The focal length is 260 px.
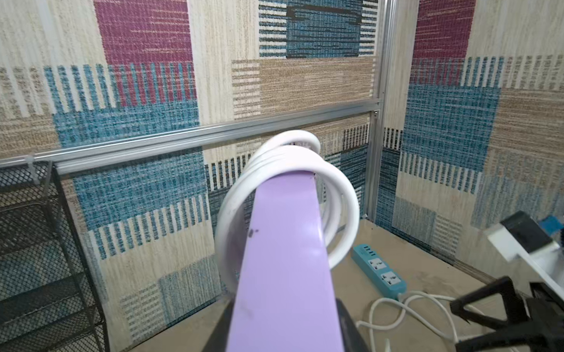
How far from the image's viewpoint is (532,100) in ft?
1.694

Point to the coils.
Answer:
(336,194)

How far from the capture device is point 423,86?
0.679 metres

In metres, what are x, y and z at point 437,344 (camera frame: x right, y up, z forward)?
(0.303, -0.306, 0.514)

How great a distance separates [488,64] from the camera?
556mm

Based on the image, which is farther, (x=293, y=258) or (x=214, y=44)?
(x=214, y=44)

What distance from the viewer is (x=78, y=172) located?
39.7 cm

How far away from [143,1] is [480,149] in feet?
2.442

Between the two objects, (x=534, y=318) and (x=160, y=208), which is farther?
(x=160, y=208)

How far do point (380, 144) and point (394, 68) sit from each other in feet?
0.722

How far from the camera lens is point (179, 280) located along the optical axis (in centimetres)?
56.1

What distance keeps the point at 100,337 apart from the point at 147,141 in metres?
0.339

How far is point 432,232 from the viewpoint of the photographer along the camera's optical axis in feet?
2.517

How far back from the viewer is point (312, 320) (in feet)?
0.269

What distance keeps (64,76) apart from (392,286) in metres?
0.709

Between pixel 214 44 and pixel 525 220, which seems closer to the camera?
pixel 525 220

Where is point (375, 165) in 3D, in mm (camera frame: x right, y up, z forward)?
(311, 35, 859)

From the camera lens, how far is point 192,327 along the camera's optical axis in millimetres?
563
